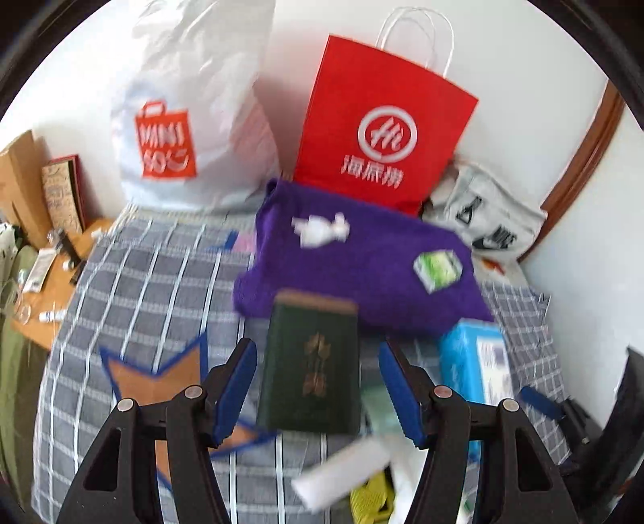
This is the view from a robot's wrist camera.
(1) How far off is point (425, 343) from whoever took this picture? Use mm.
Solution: 295
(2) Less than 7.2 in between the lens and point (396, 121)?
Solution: no
